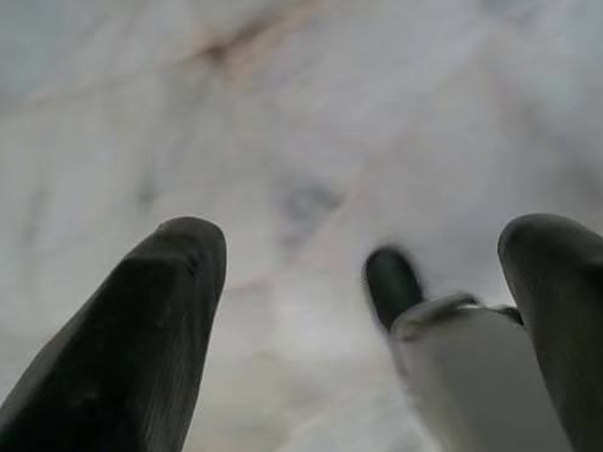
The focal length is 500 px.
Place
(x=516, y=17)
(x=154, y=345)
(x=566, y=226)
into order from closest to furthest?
1. (x=154, y=345)
2. (x=566, y=226)
3. (x=516, y=17)

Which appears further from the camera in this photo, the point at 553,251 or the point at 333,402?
the point at 333,402

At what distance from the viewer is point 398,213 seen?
628 mm

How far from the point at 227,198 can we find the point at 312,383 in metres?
0.27

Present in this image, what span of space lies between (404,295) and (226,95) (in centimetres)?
34.0

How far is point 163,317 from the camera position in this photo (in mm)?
67

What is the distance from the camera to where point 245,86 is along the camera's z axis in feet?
2.10

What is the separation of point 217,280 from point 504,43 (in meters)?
0.61

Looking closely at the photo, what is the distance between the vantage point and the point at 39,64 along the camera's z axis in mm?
822

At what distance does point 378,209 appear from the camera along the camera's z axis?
0.63 m

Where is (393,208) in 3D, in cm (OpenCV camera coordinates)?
(11.9, -2.3, 62.8)

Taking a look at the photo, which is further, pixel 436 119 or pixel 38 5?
pixel 38 5

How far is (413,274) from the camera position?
0.63 m

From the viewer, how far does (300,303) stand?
2.144 feet

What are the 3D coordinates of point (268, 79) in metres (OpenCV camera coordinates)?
(-0.041, -0.188, 0.635)

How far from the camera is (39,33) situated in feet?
2.72

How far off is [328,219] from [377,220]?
63mm

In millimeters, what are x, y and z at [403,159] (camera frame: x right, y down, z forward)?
(130, -85, 621)

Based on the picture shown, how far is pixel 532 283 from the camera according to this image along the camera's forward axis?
0.09m

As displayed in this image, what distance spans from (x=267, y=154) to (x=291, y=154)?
32 mm

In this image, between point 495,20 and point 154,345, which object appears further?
point 495,20

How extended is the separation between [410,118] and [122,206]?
1.335 ft

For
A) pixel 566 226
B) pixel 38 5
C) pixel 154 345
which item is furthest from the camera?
pixel 38 5
